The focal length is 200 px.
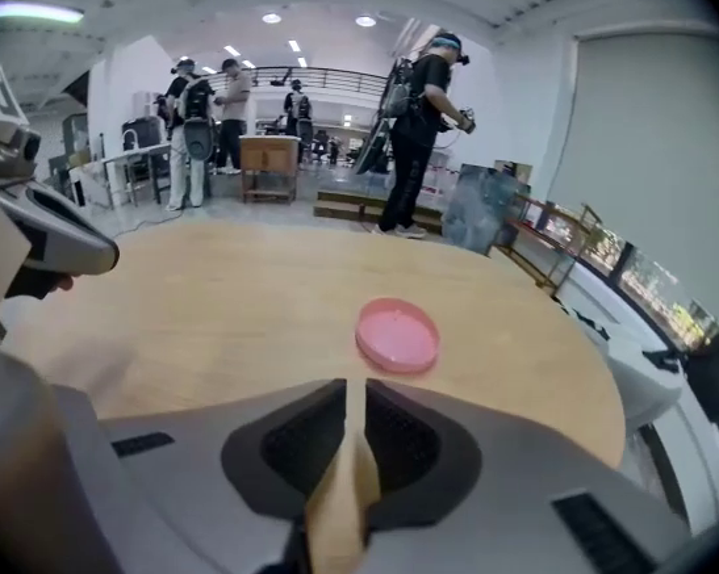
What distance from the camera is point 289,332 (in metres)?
0.182

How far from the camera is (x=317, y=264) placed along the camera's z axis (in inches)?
11.42

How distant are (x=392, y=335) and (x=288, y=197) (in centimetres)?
249.8

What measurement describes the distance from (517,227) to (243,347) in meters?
2.051

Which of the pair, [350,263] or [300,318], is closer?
[300,318]

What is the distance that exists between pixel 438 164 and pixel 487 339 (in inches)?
117.06

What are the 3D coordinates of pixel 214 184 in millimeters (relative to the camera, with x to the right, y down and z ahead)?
(-1935, -1372, 2118)

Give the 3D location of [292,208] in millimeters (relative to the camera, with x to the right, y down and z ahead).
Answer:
(-750, -885, 2066)

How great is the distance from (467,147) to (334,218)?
2.086 metres

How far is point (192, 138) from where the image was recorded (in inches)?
51.18

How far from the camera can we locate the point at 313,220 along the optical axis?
185.2cm

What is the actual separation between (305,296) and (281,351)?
8.0cm

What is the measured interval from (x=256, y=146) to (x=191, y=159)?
74.5 centimetres

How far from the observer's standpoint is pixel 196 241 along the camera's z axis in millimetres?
295

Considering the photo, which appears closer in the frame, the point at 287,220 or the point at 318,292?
the point at 318,292

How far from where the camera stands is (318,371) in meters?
0.155

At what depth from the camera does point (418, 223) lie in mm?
2082

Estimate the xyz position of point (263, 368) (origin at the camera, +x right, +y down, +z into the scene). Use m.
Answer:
(-0.078, 0.067, 0.147)

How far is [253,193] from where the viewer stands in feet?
6.652

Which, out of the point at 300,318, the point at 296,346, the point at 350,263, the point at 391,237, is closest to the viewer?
the point at 296,346

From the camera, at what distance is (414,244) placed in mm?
425

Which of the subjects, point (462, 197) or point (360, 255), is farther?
point (462, 197)

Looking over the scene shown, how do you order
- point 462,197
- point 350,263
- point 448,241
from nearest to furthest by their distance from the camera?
point 350,263, point 462,197, point 448,241
